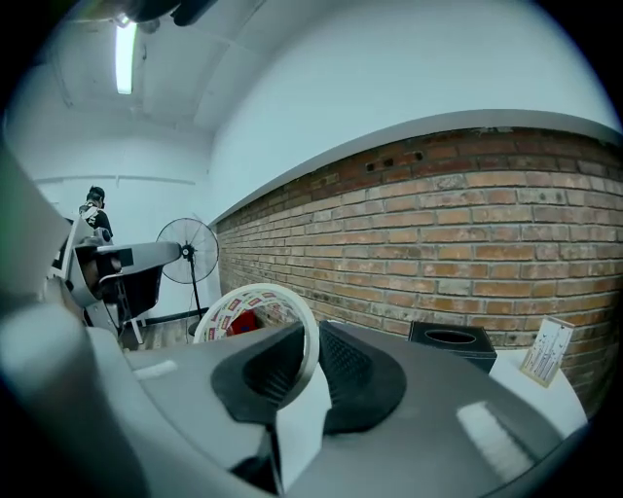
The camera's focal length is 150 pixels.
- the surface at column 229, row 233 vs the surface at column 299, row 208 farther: the surface at column 229, row 233
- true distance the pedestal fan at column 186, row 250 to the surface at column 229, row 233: 0.620 metres
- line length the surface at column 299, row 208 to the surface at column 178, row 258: 1.765 metres
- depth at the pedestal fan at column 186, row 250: 1.581 metres
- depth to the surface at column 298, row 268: 0.898 metres
